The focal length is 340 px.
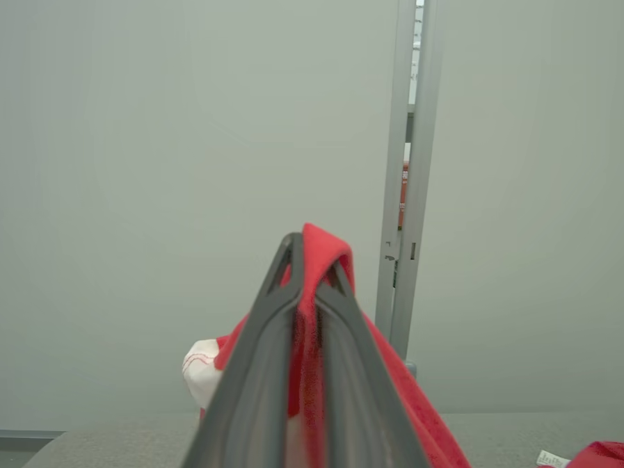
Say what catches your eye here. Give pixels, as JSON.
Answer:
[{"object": "red cloth", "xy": [405, 389]}]

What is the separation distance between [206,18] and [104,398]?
2.561 feet

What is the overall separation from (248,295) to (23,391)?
0.55 m

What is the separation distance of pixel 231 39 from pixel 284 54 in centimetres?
9.2

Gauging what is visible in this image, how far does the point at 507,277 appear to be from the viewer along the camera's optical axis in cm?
69.9

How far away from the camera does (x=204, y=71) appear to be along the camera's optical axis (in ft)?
1.83

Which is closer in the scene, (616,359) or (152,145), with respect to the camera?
(152,145)

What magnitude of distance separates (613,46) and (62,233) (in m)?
1.06

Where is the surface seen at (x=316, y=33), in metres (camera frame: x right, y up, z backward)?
(0.007, 0.338, -0.558)

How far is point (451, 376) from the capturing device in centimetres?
75.4

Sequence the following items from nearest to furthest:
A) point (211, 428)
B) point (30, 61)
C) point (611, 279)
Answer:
point (211, 428)
point (30, 61)
point (611, 279)

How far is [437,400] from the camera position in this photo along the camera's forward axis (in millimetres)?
765

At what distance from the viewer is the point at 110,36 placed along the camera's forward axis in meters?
0.53

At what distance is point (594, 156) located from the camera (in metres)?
0.65

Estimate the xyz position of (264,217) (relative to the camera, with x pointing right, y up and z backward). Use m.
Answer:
(-0.089, 0.032, -0.630)

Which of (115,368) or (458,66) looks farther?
(115,368)

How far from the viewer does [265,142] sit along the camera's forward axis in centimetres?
59.6

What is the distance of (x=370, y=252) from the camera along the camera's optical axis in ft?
2.18
